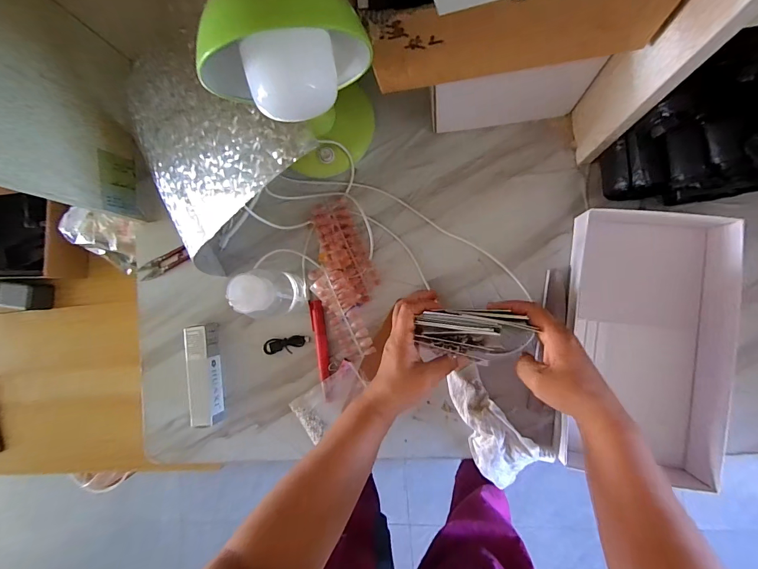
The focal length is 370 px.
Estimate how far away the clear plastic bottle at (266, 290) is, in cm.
45.8
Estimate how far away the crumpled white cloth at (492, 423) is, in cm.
45.5
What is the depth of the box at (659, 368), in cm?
42.6
